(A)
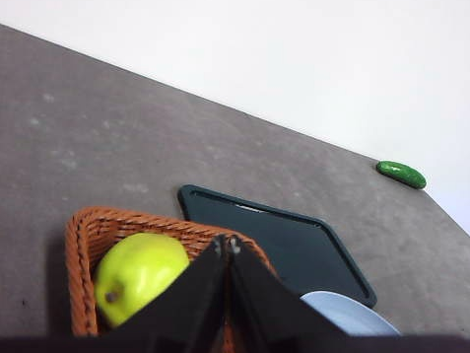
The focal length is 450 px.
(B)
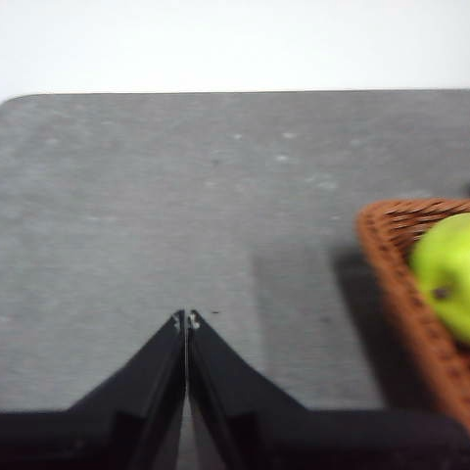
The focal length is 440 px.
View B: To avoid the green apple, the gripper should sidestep left.
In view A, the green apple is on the left.
